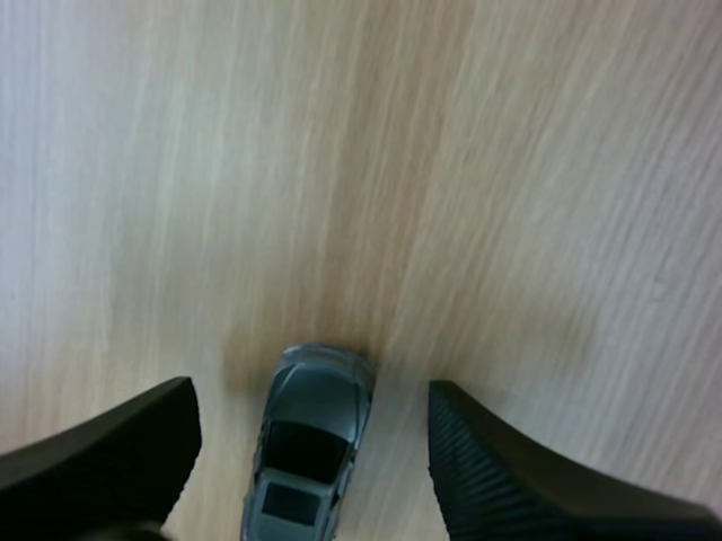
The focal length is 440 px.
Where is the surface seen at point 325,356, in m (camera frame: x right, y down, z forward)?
(-0.009, 0.018, 0.098)

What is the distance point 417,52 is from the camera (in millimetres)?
81

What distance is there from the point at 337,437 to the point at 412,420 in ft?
0.071

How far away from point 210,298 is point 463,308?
0.060 meters

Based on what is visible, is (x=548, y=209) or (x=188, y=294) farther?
(x=188, y=294)

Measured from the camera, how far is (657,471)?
0.099m

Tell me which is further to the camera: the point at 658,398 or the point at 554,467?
the point at 658,398

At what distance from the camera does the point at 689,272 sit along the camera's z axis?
83 millimetres

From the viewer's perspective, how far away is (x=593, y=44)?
0.075m

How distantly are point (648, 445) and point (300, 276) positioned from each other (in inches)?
3.43

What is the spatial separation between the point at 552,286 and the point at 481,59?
0.153 ft

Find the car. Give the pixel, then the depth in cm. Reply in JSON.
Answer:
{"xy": [307, 433], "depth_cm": 9.5}

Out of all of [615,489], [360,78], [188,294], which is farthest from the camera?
[188,294]

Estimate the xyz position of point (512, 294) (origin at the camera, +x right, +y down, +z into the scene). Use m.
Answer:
(0.031, 0.004, 0.092)

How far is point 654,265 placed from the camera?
0.276 feet

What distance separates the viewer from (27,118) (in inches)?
4.01

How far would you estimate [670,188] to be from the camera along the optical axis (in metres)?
0.080

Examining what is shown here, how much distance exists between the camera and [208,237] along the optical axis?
0.335 feet
